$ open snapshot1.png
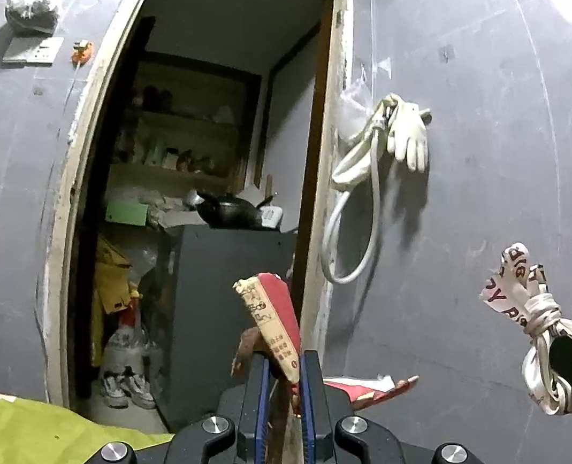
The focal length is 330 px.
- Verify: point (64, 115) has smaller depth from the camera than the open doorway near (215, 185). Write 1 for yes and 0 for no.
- 1
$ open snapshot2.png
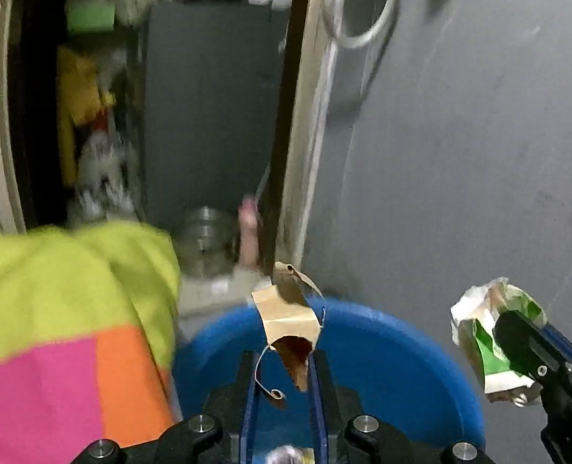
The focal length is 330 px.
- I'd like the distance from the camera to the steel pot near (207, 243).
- 96 cm.
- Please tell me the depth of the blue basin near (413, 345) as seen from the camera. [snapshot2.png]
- 30 cm.
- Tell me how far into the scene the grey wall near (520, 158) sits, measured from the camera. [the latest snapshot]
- 43 cm.
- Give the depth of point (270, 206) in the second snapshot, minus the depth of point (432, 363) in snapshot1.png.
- 29 cm.
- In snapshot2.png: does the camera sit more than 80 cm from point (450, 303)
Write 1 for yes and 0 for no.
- 0
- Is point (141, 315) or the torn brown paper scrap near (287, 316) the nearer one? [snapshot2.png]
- The torn brown paper scrap near (287, 316).
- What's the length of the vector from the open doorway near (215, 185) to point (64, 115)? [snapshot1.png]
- 147 cm.
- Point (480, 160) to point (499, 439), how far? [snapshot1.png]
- 59 cm.
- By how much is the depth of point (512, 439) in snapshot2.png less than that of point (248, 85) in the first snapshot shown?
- 179 cm.
